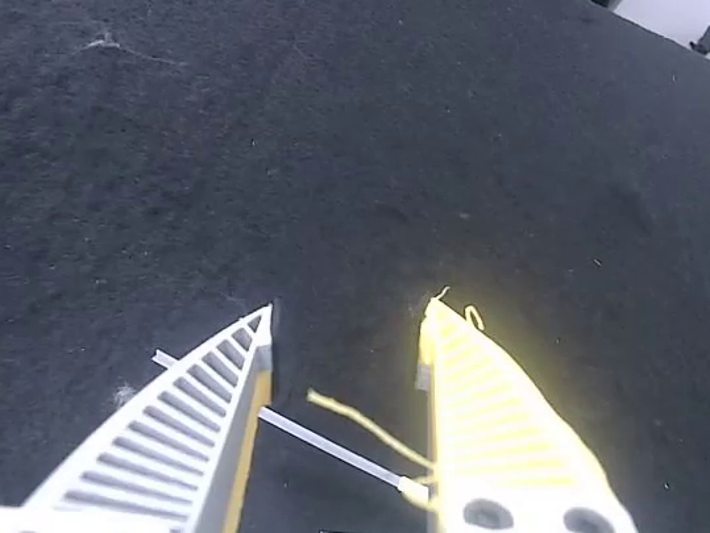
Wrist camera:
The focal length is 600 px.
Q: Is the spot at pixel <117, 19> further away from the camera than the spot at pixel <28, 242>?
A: yes
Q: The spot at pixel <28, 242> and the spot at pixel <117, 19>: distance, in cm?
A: about 13.1 cm
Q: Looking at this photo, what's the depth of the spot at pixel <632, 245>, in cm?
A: about 29.4 cm
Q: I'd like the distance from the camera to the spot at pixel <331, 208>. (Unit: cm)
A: about 25.6 cm
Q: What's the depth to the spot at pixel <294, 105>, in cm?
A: about 28.3 cm
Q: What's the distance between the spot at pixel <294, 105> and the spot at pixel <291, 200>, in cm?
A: about 5.7 cm
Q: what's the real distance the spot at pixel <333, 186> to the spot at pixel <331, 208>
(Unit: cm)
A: about 1.2 cm
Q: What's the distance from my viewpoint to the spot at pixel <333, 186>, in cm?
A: about 26.3 cm
